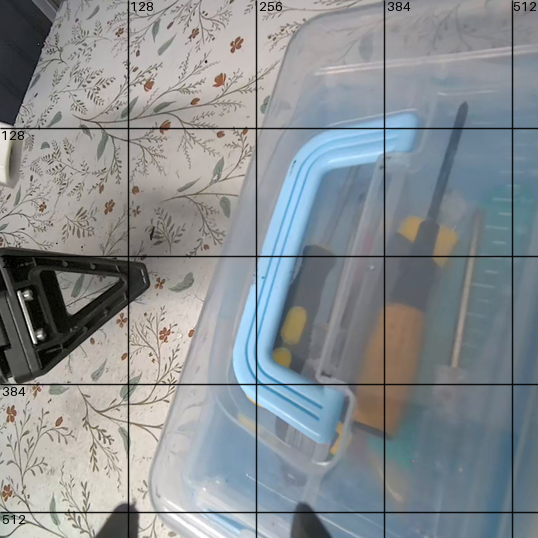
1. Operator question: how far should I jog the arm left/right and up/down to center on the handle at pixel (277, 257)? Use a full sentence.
Aiming the tool tip at the handle at pixel (277, 257) without moving forward requires 0.031 m to the right and 0.031 m up.
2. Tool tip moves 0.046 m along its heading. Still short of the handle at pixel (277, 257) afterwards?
Yes
